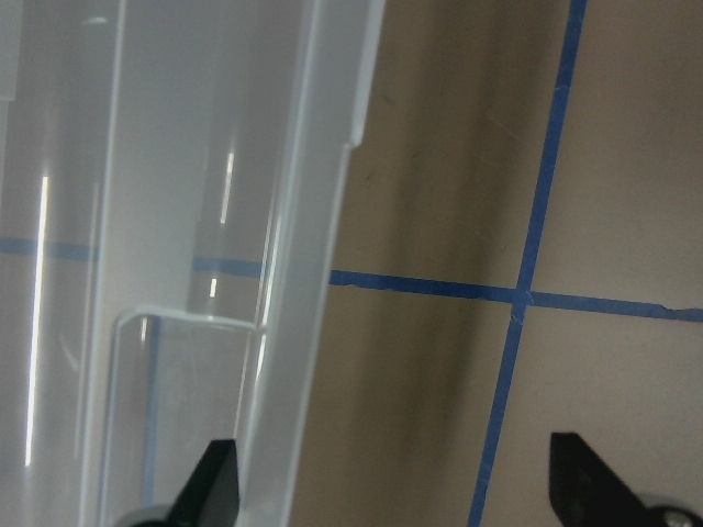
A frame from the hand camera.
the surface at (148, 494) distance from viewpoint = 35.3 cm
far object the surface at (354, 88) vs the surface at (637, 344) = The surface at (637, 344)
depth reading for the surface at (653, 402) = 37.1 cm
